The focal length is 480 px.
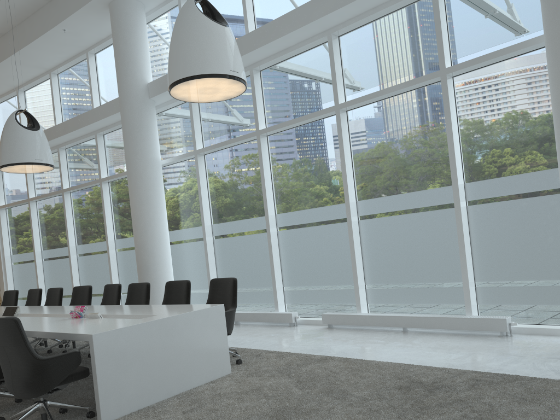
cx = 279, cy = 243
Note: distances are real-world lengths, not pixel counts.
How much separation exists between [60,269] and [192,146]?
5627mm

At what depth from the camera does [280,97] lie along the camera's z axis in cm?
785

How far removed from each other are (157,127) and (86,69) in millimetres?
3432

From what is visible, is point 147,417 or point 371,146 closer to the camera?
point 147,417

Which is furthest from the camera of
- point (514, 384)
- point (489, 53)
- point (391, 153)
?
point (391, 153)

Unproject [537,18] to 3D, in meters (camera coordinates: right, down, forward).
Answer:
(2.81, -2.45, 5.28)

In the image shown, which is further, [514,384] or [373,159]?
[373,159]

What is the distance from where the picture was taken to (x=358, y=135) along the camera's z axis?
695 centimetres

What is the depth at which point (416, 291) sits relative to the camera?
6501 mm

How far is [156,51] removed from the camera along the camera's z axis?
9780 millimetres

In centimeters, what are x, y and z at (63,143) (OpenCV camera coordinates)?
(-526, -242, 1175)

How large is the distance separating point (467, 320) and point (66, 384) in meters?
4.31

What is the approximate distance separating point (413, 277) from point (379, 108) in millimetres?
2368

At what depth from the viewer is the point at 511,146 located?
5.57 metres

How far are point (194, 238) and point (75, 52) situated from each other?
545 cm

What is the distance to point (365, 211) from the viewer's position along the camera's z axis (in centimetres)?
695

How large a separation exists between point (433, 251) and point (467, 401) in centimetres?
301

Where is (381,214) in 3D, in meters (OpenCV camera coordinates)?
(1.43, -0.41, 6.78)

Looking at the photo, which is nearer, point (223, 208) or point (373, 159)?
point (373, 159)

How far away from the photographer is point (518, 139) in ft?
18.1

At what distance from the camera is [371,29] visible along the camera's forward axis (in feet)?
21.9

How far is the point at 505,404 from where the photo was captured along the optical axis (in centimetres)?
340

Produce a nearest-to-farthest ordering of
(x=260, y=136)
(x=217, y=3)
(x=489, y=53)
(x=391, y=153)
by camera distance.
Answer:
(x=489, y=53)
(x=391, y=153)
(x=260, y=136)
(x=217, y=3)
